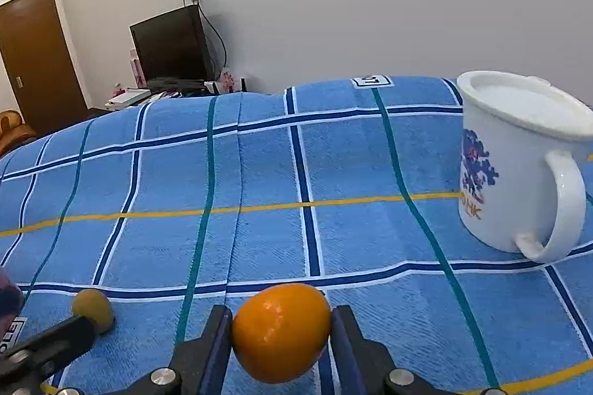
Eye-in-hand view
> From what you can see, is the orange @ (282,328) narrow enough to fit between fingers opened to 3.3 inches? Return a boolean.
true
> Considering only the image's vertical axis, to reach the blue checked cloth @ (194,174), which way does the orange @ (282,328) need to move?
up
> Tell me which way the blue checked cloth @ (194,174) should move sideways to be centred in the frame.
right
